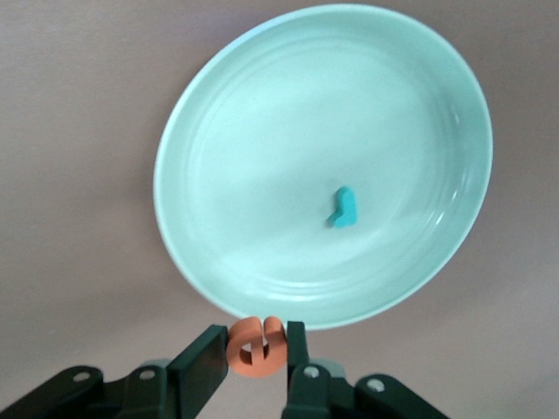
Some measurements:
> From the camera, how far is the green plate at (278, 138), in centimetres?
22.1 centimetres
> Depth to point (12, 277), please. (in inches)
9.3 inches
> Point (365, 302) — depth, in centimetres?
26.8 centimetres
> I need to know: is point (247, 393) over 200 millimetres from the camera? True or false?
true
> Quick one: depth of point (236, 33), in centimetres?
19.5 centimetres
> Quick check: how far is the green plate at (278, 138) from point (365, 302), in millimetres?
133 millimetres
